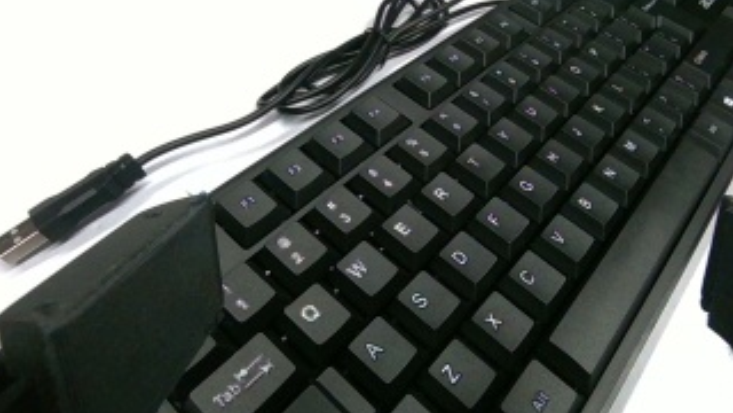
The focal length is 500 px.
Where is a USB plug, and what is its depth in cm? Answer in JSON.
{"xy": [67, 207], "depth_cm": 15.7}
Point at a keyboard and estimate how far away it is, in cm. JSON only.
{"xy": [459, 237], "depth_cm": 15.4}
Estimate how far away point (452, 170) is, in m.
0.174
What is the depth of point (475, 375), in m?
0.129
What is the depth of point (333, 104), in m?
0.214
